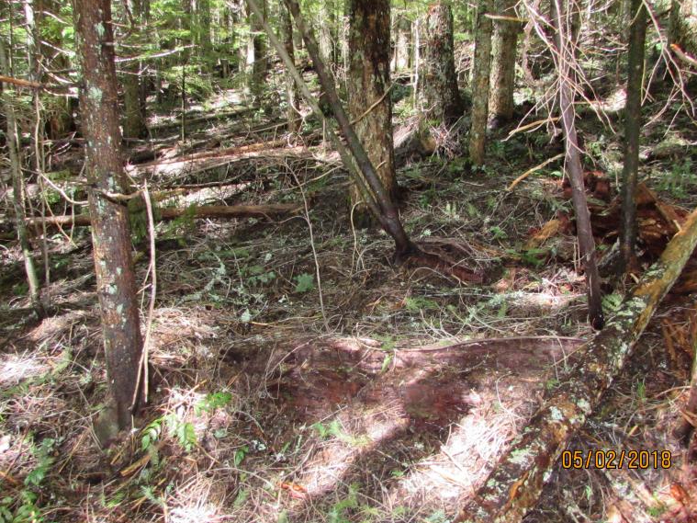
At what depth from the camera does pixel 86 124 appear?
285cm

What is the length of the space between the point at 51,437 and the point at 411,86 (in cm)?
1010

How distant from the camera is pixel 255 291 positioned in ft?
14.9

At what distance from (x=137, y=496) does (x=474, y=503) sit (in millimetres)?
2121

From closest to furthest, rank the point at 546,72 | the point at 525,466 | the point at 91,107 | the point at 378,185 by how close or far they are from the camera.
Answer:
the point at 525,466 < the point at 91,107 < the point at 378,185 < the point at 546,72

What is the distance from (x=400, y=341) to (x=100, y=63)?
8.87 ft

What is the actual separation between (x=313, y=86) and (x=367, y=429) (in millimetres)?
11304

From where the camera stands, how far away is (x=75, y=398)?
3.57m

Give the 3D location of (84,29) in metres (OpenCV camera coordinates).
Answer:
(-1.55, -1.36, 2.73)

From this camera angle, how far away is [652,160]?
6.00 metres

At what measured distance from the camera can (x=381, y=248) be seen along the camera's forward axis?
473 centimetres

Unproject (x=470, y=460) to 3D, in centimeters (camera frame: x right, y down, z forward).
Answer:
(73, 118, 276)

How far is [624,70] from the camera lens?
8788mm

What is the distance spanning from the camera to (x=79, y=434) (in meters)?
3.35

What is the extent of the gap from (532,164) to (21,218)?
6.22 metres

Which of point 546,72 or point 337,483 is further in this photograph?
point 546,72

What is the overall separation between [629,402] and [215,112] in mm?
12112

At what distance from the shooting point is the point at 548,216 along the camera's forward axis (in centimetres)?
492

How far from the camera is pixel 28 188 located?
26.7 feet

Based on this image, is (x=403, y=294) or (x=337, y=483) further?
(x=403, y=294)

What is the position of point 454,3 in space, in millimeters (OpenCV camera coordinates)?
(1466, -3581, 6404)

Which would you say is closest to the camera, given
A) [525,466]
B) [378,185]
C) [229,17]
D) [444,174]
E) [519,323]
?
[525,466]

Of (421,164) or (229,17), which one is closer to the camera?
(421,164)
